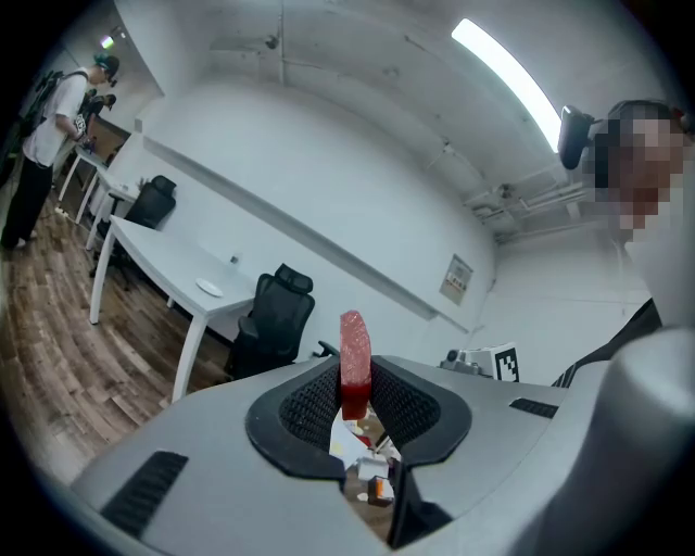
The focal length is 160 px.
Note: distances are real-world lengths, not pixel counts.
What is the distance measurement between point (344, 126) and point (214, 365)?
2.727 m

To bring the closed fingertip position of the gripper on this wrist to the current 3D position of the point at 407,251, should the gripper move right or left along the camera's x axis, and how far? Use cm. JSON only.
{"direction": "right", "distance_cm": 58.5}

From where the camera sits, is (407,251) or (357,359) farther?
(407,251)

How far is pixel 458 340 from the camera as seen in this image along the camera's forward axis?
185.0 centimetres

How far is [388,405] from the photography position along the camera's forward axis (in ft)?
0.266

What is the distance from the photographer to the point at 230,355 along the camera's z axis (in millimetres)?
709

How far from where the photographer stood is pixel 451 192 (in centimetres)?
177.9

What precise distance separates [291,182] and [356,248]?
2.891 ft

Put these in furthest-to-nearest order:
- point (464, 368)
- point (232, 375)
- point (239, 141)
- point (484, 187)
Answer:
1. point (484, 187)
2. point (239, 141)
3. point (232, 375)
4. point (464, 368)

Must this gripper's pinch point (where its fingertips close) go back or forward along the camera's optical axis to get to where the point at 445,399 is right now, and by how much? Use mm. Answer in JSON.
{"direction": "back", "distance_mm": 55}

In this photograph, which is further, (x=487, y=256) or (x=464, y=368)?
(x=487, y=256)

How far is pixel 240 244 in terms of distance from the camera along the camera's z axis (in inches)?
55.35

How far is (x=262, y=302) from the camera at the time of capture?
1.086 m

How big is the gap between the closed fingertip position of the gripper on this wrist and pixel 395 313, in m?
1.742

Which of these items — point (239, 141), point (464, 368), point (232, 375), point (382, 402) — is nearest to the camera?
point (382, 402)

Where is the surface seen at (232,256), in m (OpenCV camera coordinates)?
(-1.102, -0.196, 1.349)

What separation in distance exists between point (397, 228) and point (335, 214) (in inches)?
25.59

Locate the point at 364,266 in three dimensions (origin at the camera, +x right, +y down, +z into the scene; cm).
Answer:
(14.5, -11.3, 167.5)

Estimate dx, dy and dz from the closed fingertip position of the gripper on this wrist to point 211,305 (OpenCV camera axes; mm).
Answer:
(-596, 66, 460)

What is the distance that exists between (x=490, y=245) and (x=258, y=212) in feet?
9.813

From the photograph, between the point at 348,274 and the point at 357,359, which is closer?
the point at 357,359

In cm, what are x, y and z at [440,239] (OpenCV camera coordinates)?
(103.4, -43.9, 172.4)

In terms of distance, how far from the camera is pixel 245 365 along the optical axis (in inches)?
31.87

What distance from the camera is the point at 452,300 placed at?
176.5 cm

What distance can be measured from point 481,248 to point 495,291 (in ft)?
2.078

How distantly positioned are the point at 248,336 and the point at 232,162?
171.5 centimetres

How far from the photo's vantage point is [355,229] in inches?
59.41
